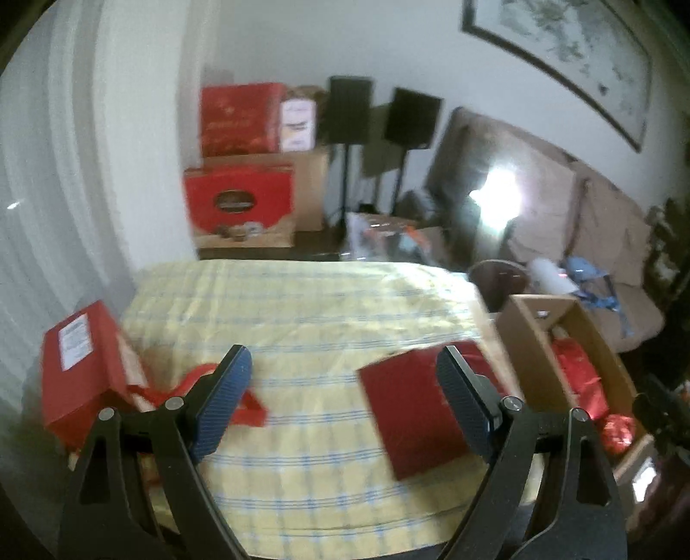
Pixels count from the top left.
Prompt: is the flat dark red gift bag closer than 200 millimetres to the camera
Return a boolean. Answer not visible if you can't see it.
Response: false

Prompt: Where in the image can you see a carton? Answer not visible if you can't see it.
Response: <242, 190>

